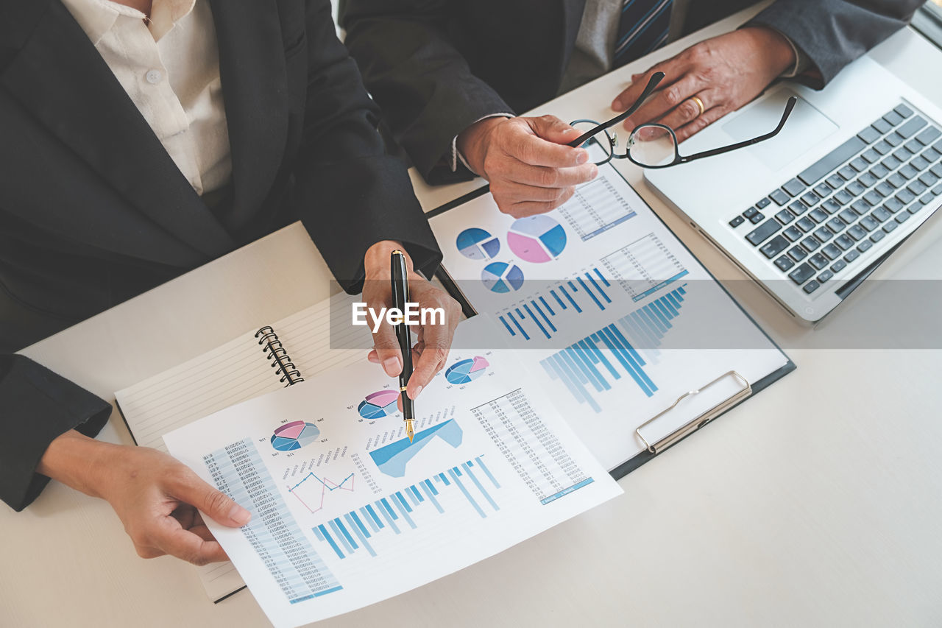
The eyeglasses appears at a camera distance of 74.7 cm.
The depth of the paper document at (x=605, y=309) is 67.1 cm.
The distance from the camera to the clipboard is 64.0 cm.
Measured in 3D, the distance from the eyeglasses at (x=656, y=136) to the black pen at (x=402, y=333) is 30.1 cm.
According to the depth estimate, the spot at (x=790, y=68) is 76.8 cm from the camera.
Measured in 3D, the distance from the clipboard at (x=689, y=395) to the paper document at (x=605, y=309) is 9.0 cm.
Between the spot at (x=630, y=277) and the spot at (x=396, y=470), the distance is 23.8 cm.
